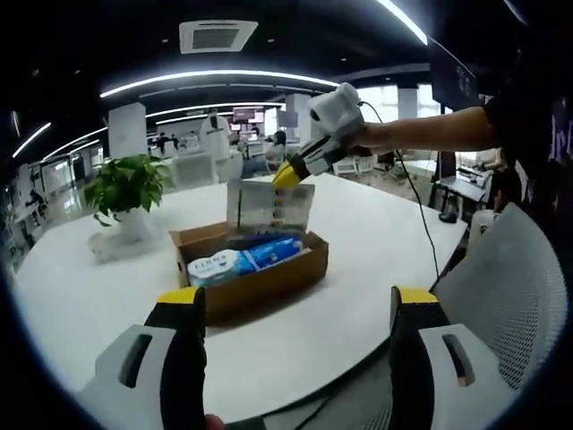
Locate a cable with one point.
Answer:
(425, 225)

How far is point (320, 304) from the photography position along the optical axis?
33.1cm

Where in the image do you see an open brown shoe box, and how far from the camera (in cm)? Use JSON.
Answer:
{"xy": [269, 279], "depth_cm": 31.5}

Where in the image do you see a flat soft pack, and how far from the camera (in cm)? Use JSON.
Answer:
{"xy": [269, 207], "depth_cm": 32.9}

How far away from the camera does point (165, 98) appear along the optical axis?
4131 millimetres

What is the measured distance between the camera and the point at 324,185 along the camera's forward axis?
3.494 feet

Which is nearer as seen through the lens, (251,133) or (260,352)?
(260,352)

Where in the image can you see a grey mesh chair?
(515, 296)

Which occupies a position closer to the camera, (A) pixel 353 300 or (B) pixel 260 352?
(B) pixel 260 352

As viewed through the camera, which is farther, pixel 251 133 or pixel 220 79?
pixel 220 79

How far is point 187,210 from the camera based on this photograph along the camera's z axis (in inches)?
29.54

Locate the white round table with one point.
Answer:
[81, 296]

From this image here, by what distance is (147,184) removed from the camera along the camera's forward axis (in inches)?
19.35

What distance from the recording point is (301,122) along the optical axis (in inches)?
261.16

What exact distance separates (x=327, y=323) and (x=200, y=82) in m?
5.86

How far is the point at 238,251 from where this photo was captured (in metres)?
0.40

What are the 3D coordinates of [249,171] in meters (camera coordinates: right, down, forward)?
(-0.817, -0.652, 3.308)

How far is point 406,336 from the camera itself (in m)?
0.06

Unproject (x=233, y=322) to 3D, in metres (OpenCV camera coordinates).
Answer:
(-0.111, 0.206, 0.283)

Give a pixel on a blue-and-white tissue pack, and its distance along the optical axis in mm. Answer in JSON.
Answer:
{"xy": [215, 266], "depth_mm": 340}

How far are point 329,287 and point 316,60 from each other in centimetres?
506.5

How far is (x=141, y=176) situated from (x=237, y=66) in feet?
14.70

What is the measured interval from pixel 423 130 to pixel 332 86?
22.147 ft
